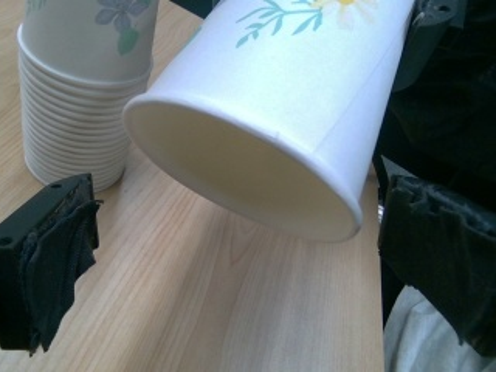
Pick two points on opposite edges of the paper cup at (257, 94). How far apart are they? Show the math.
Physical size ≈ 5.3 cm
Edges: (164, 73), (378, 123)
Apparent size = √((378 − 164)² + (123 − 73)²) = 220 px
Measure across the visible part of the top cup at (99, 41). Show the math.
Physical size ≈ 6.6 cm
Edges: (20, 41), (152, 41)
Apparent size = 152 − 20 = 132 px
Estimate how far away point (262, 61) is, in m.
0.07
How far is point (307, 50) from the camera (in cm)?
7.4
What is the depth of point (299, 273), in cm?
26.0
